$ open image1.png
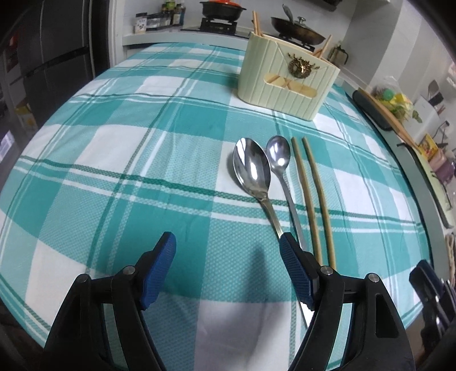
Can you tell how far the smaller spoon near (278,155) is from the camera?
190 millimetres
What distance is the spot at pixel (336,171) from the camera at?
229 millimetres
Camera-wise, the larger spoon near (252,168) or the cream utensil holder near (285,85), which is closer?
the larger spoon
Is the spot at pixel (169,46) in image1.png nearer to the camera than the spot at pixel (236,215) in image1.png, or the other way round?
the spot at pixel (236,215) in image1.png
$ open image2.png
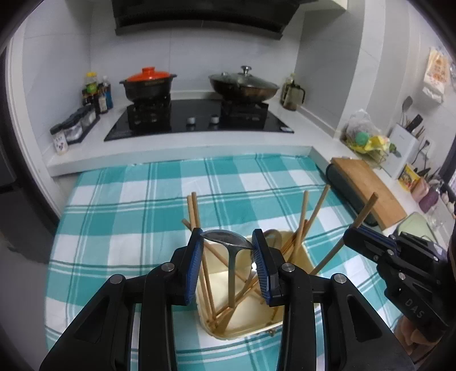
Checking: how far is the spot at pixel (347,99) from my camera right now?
599 millimetres
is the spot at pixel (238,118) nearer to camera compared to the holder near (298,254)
no
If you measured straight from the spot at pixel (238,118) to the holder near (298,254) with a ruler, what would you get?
624 millimetres
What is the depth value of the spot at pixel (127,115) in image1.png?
213 millimetres
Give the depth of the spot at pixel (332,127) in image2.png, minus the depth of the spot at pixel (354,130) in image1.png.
386 millimetres
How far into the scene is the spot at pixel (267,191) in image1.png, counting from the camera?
174 millimetres
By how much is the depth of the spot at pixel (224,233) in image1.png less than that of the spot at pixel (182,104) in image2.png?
651 millimetres
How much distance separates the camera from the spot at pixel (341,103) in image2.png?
643 millimetres
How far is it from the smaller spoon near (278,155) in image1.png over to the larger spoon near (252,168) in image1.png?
43 millimetres
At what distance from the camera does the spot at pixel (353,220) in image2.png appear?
443 millimetres
